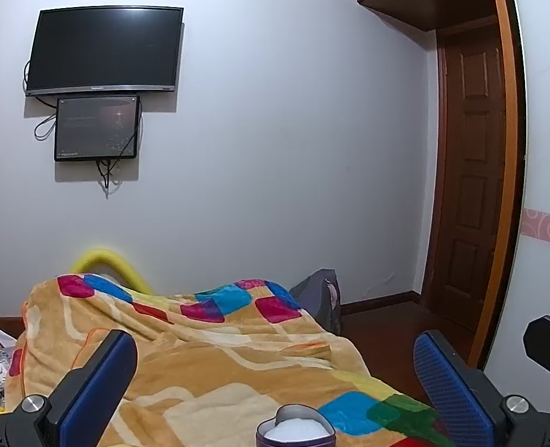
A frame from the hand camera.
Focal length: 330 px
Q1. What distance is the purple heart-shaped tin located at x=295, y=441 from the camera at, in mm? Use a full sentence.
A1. The estimated depth of the purple heart-shaped tin located at x=295, y=441 from the camera is 334 mm.

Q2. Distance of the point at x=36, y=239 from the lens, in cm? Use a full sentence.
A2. Measured from the camera, the point at x=36, y=239 is 129.3 cm away.

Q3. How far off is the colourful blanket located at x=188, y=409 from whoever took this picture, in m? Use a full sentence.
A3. Looking through the camera, the colourful blanket located at x=188, y=409 is about 0.429 m away.

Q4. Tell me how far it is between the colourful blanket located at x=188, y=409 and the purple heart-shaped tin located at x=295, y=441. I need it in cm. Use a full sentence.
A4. A straight line from the colourful blanket located at x=188, y=409 to the purple heart-shaped tin located at x=295, y=441 would be 18.2 cm long.

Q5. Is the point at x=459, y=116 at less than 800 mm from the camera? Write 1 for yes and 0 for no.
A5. 0

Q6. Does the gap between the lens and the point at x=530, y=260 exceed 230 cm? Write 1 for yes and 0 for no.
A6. 0

